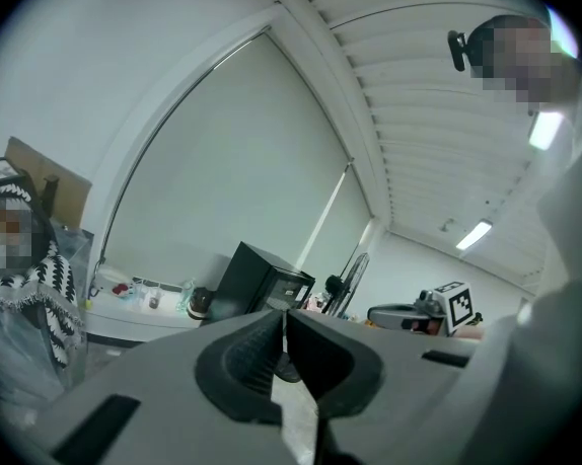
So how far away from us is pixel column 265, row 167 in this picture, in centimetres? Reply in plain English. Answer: Pixel column 265, row 167 lies at roughly 117.2 cm from the camera.
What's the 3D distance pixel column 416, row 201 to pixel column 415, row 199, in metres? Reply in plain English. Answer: A straight line from pixel column 416, row 201 to pixel column 415, row 199 would be 0.060 m long.
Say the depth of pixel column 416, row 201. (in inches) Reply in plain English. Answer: The camera is separated from pixel column 416, row 201 by 95.5 in.
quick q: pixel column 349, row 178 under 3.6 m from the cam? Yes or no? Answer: Yes
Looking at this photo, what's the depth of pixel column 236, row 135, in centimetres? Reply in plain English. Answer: In camera coordinates, pixel column 236, row 135 has a depth of 93.2 cm.
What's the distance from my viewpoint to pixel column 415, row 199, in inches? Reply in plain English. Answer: The depth of pixel column 415, row 199 is 94.5 in.
